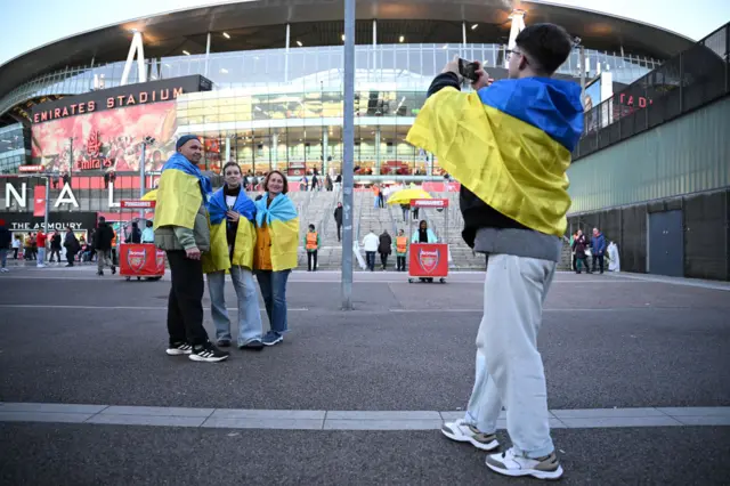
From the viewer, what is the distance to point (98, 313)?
24.6ft

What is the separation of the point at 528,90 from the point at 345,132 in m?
6.41

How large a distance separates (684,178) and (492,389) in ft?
55.2

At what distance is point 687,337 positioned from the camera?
559cm

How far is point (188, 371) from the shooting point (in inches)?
160

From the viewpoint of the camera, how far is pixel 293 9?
55875mm

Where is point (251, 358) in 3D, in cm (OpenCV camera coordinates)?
(-107, 109, 454)

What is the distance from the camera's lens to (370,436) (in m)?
2.63

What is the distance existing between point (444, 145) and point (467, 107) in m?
0.20

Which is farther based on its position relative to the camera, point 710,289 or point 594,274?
point 594,274

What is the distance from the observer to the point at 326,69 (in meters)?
53.9

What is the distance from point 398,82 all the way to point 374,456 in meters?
50.4

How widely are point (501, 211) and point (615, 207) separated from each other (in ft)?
67.7

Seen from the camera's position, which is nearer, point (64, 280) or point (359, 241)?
point (64, 280)

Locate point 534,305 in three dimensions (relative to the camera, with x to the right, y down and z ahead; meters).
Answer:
(0.78, 0.29, 2.22)

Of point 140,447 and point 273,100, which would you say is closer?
point 140,447

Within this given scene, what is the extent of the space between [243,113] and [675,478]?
2154 inches

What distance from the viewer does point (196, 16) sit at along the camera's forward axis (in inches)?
2282

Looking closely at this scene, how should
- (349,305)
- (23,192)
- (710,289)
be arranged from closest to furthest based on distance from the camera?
(349,305)
(710,289)
(23,192)

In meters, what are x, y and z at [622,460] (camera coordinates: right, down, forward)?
(1.25, 1.05, 2.33)

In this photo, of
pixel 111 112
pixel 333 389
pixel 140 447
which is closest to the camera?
pixel 140 447

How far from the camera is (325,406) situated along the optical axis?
317 cm

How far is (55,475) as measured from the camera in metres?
2.16
